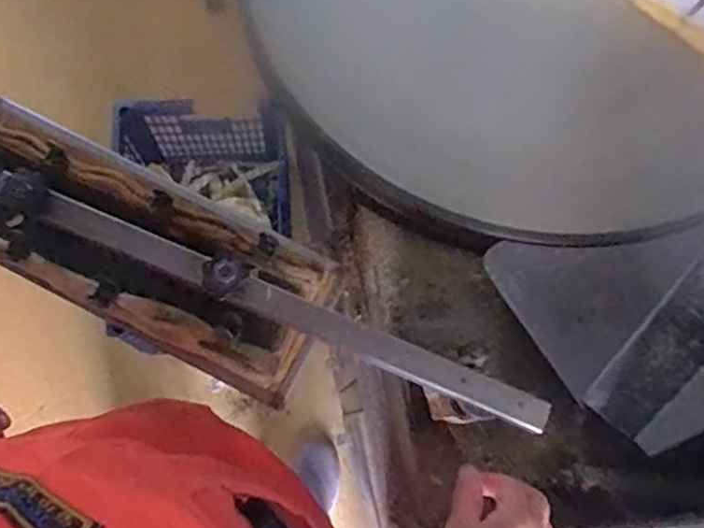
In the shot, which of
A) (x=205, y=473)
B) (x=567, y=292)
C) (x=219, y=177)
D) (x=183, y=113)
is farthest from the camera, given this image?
(x=219, y=177)

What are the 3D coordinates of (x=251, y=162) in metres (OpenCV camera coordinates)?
(-0.205, -0.208, 1.332)

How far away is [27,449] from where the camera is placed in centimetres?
29.9

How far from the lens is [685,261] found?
687mm

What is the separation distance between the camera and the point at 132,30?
149.4 centimetres

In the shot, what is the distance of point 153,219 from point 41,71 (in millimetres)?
1117

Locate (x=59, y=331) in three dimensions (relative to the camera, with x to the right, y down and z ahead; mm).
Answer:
(-587, 135, 1286)

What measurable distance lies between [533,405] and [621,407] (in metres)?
0.147

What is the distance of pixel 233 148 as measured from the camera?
1301mm

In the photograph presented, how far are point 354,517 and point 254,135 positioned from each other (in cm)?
73.3

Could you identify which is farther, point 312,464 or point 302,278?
point 312,464

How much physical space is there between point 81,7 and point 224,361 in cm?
124.0

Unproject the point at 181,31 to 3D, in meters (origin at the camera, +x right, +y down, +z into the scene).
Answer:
(-0.392, -0.534, 1.480)

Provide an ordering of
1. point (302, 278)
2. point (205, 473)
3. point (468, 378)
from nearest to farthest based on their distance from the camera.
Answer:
point (205, 473), point (468, 378), point (302, 278)

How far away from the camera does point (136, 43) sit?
1.494 metres

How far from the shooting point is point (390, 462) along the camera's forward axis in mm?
775

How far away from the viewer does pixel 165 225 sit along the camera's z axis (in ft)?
1.915

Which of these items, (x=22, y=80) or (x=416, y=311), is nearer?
(x=416, y=311)

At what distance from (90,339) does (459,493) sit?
990 millimetres

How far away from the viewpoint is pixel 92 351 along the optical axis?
1.289 meters

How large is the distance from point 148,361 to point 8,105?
745mm

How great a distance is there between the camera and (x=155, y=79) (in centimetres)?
149.2

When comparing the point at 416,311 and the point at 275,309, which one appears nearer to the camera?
the point at 275,309
